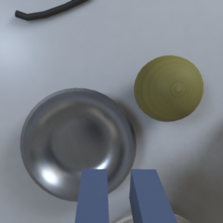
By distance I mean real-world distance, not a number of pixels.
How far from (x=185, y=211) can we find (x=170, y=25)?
0.628 ft

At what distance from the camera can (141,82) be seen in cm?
17.0

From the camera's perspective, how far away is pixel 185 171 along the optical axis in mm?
223

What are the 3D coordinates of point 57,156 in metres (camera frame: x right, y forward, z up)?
(-0.055, 0.213, -0.047)

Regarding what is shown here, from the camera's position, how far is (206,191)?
22.6cm

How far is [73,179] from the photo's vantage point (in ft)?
0.694

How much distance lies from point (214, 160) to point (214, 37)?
122mm

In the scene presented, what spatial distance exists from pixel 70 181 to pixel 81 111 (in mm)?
72

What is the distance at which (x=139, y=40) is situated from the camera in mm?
208

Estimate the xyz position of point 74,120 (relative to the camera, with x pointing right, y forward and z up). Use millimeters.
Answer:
(-38, 210, -10)

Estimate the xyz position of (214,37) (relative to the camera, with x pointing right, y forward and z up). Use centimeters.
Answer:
(10.0, 21.0, 7.2)

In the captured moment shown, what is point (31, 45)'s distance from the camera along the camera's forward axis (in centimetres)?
20.4

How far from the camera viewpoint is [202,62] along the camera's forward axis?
0.695ft

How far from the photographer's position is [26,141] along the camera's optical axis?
195 mm

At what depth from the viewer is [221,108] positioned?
21.8 cm
